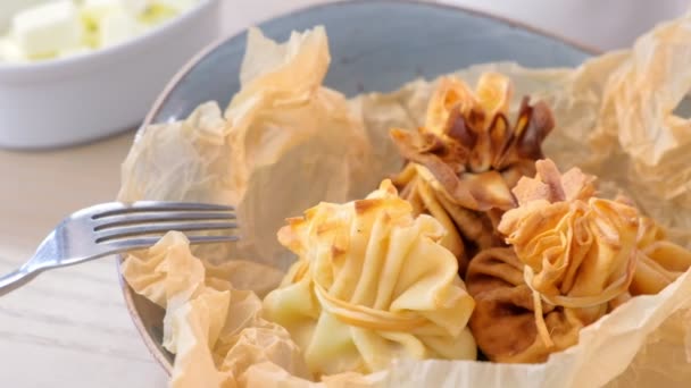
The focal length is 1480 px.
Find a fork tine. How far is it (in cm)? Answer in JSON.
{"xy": [159, 229], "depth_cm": 50.5}
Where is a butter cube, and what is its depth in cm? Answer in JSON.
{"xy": [118, 27], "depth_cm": 63.4}
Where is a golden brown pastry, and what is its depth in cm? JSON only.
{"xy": [371, 287], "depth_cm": 47.7}
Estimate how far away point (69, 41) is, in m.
0.639
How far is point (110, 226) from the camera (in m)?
0.503
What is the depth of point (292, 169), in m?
0.578
